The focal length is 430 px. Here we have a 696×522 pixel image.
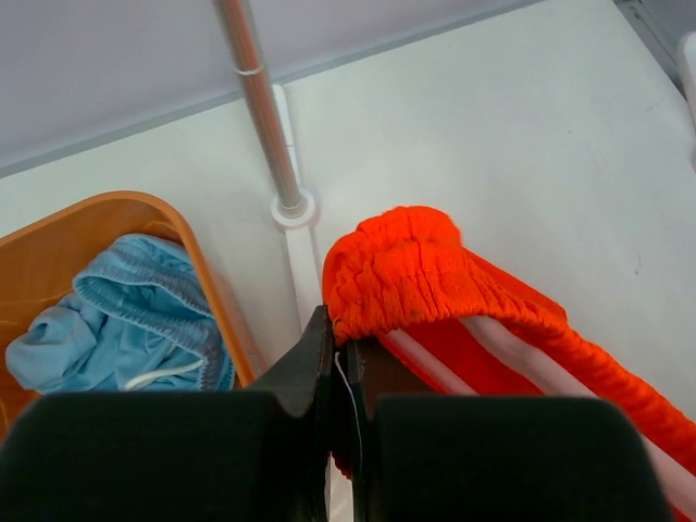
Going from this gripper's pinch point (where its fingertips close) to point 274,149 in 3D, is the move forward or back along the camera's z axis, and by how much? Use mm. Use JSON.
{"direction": "forward", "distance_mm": 231}

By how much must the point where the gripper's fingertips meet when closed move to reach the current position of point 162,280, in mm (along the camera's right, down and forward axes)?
(-172, -5, 244)

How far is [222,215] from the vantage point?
538 mm

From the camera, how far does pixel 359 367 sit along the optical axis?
3.65 inches

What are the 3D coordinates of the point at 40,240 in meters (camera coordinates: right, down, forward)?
(-0.276, -0.021, 0.374)

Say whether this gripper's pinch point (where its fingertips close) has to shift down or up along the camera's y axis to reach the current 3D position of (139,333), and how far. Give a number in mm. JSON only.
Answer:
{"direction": "down", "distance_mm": 49}

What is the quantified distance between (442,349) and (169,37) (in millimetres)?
525

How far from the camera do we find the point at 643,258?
48.7 cm

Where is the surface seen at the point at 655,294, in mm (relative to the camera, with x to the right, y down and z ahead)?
(345, 33, 473)

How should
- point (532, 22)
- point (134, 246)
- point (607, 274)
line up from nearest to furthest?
1. point (134, 246)
2. point (607, 274)
3. point (532, 22)

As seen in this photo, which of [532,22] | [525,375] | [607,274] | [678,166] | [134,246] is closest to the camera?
[525,375]

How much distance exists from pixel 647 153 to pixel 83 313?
0.675 metres

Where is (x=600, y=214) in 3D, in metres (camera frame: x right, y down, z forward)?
(0.303, -0.060, 0.507)

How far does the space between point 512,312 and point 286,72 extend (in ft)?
1.914

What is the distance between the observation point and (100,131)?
23.23 inches

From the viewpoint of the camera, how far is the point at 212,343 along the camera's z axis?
1.259ft

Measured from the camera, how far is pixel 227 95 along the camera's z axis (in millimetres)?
600

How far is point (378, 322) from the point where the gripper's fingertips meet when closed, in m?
0.039

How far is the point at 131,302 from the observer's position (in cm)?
40.4

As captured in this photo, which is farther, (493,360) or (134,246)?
(134,246)

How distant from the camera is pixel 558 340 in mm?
123

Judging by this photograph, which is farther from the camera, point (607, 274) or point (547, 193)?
point (547, 193)

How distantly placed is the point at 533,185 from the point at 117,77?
0.536 metres

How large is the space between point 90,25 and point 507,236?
0.524 meters

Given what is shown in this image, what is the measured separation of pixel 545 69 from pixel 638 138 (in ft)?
0.502

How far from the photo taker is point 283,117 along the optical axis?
21.86 inches
